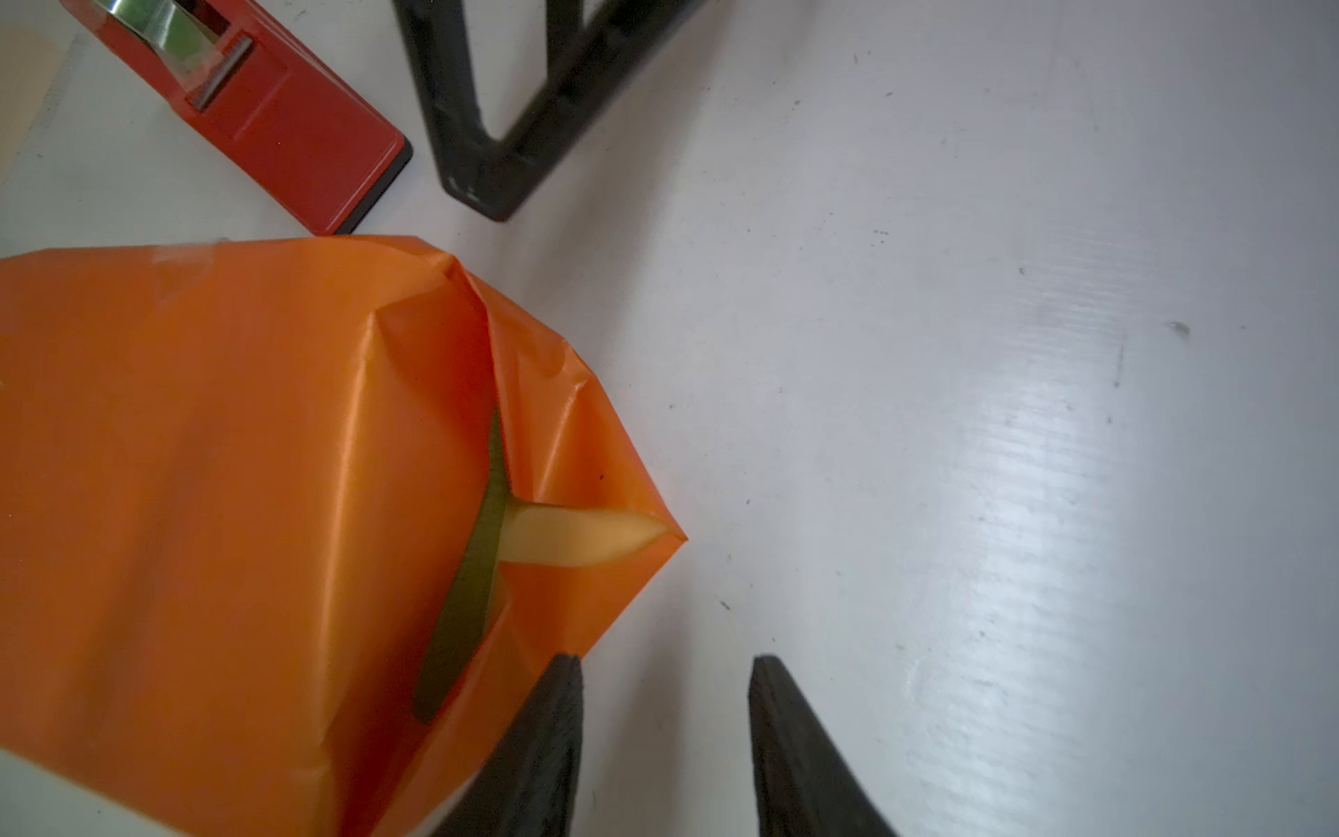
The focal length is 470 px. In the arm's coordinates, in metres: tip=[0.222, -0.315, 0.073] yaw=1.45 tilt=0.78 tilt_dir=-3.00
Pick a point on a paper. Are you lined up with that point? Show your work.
Paper: pixel (217, 471)
Going straight down, the gripper lands at: (713, 637)
Offset right in the picture ≈ -0.115 m
Offset up in the picture ≈ 0.044 m
Picture right, in the arm's axes = (cos(yaw), sin(yaw)) = (cos(1.45), sin(1.45)) = (0.121, 0.993)
Picture up, in the arm's axes = (-sin(yaw), cos(yaw)) = (-0.993, 0.121)
Move = offset right * picture right + offset up * picture up = -0.115 * (0.121, 0.993) + 0.044 * (-0.993, 0.121) = (-0.058, -0.109) m
Goal = tip + move = (0.222, -0.315) + (-0.058, -0.109) = (0.164, -0.424) m
Distance to move = sqrt((-0.058)^2 + (-0.109)^2) = 0.123 m
Lined up (within 0.02 m)? 0.123 >= 0.02, so no
